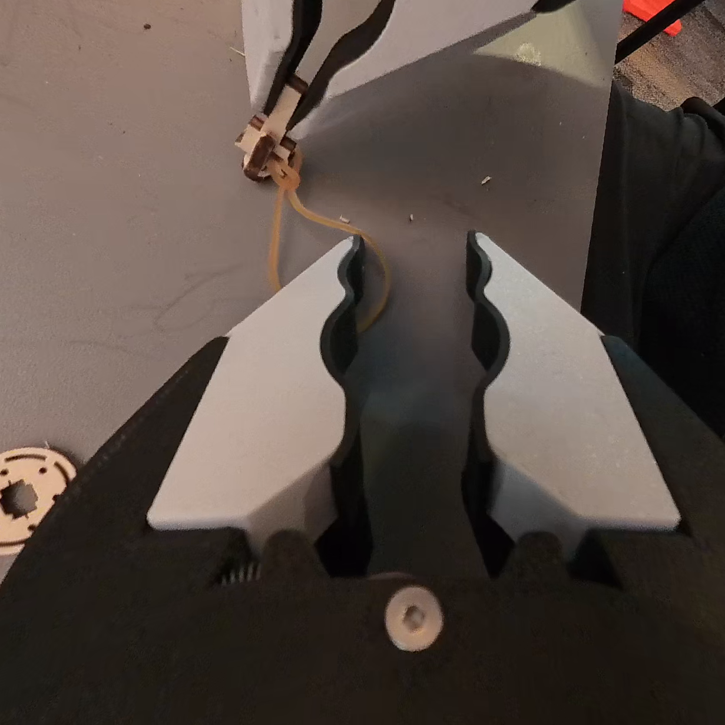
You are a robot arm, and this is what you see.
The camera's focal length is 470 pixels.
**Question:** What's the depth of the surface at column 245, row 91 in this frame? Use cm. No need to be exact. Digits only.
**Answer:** 14

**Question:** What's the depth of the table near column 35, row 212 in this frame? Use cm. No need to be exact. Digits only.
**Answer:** 12

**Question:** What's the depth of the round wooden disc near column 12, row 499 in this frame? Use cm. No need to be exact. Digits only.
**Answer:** 12

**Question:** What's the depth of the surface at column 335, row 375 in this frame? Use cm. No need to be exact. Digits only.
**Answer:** 10

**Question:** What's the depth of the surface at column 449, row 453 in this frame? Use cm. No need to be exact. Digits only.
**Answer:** 16

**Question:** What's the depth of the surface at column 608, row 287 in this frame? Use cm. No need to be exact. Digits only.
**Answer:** 20

